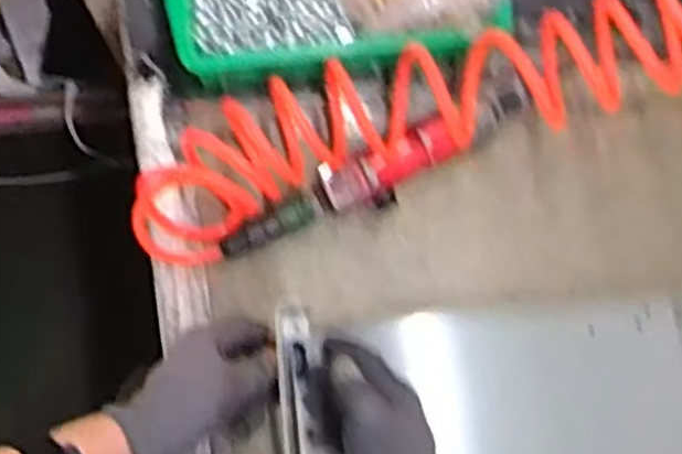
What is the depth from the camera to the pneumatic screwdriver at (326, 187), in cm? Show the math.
Edges: (220, 248), (457, 143)
Real size across the line of sight ≈ 19.7 cm
Size in pixels = sqrt((457 - 220)^2 + (248 - 143)^2) = 259 px
Focal length ≈ 850 px
Distance from the camera = focal length * real size / size in pixels = 850 * 19.7 / 259 = 64.7 cm
